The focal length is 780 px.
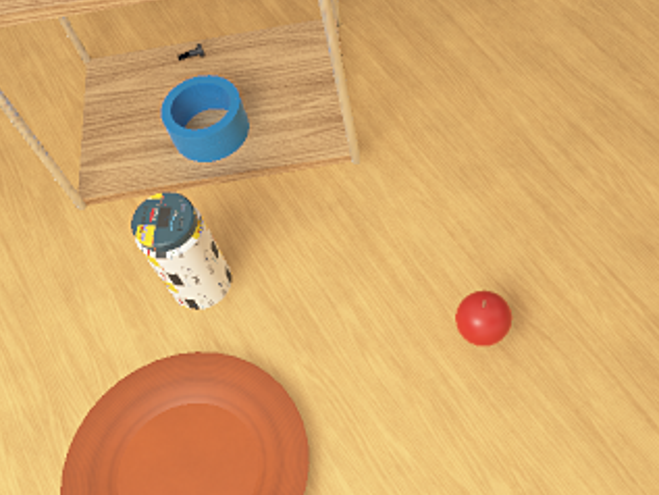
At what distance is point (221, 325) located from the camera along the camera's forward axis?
2.971ft

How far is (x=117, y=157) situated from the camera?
41.24 inches

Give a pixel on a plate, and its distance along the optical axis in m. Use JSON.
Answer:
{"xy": [183, 477], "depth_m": 0.811}

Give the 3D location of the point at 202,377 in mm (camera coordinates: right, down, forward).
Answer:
(-140, 144, 861)

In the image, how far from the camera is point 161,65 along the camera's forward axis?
1125 mm

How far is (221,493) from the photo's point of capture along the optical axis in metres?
0.795

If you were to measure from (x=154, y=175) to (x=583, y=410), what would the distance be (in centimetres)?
59.8

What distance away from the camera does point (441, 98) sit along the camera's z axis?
1.035 m

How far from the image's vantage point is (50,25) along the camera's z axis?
1.224 m

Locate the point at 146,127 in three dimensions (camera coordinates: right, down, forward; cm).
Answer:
(-24.1, -15.6, 106.7)

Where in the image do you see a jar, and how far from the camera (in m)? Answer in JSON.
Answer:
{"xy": [181, 250], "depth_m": 0.818}

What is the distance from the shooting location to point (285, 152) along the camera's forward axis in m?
1.008

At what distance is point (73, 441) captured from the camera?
83.8cm
